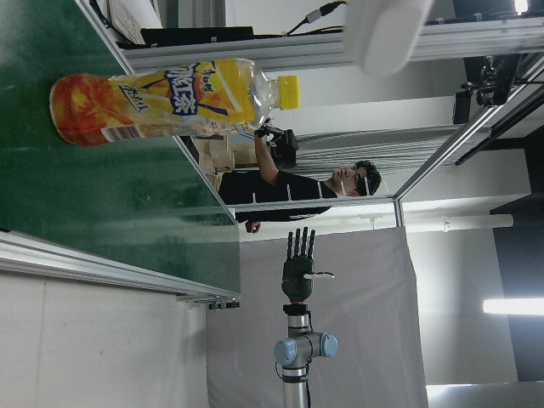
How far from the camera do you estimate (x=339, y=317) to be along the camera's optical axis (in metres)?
1.741

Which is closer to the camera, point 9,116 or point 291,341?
point 9,116

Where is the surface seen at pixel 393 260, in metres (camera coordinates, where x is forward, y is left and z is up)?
(1.782, -0.544, -0.257)

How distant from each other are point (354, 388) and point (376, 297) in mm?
395

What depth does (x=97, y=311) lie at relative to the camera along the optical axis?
810mm

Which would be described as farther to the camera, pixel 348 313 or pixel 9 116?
pixel 348 313

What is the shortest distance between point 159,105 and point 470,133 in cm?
106.6

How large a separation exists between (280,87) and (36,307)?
53.5cm

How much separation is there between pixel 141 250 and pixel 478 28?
0.678 meters

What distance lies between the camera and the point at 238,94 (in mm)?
335

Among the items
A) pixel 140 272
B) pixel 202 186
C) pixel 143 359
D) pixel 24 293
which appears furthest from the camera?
pixel 143 359

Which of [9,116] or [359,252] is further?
[359,252]

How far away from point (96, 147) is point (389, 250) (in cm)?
157.1

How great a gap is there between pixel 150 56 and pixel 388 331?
148.8 centimetres

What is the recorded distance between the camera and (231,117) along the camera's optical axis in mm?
342

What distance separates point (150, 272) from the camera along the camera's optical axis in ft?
1.876

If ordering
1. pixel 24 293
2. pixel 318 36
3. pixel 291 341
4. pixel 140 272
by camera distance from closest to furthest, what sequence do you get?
pixel 140 272
pixel 24 293
pixel 318 36
pixel 291 341

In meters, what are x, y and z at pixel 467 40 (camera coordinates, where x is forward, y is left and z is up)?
(0.700, -0.347, 0.293)

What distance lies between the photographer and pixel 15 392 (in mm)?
562

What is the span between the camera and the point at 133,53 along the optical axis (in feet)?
2.263

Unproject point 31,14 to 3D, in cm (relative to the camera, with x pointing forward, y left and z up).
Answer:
(32.7, 20.3, 15.9)

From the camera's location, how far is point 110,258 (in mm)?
447

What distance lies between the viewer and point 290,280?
142.9 centimetres
